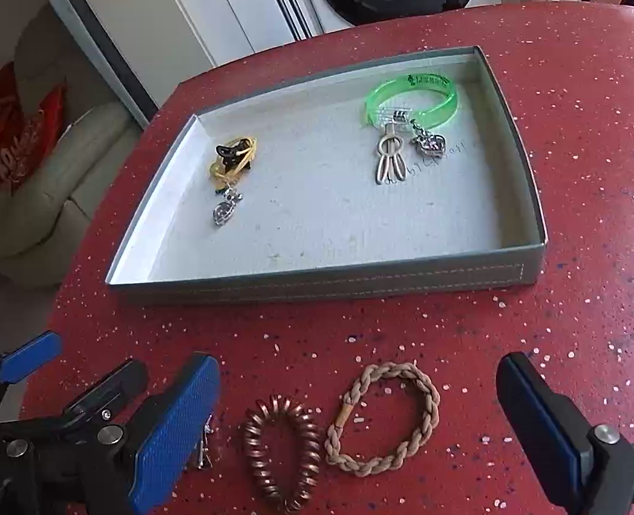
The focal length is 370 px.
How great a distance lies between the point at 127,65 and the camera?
92.8cm

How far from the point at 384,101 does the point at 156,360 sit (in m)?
0.276

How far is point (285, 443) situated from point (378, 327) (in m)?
0.080

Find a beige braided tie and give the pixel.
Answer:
(385, 418)

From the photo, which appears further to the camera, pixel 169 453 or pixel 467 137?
pixel 467 137

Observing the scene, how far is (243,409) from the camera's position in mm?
196

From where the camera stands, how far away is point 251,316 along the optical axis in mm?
231

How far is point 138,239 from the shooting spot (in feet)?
0.945

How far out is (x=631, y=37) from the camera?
0.815 ft

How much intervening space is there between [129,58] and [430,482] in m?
1.210

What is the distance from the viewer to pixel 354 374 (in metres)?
0.185

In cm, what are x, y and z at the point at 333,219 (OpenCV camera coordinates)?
(1.0, -2.5, 24.4)

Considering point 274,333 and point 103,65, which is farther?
point 103,65

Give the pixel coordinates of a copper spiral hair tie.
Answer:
(282, 451)

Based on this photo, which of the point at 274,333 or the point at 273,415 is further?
the point at 274,333

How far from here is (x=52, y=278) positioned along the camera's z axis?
116.8 cm

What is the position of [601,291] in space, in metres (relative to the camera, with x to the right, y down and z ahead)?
(0.147, 0.019, 0.153)

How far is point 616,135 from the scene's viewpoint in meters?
0.197

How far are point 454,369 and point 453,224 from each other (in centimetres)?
8.5
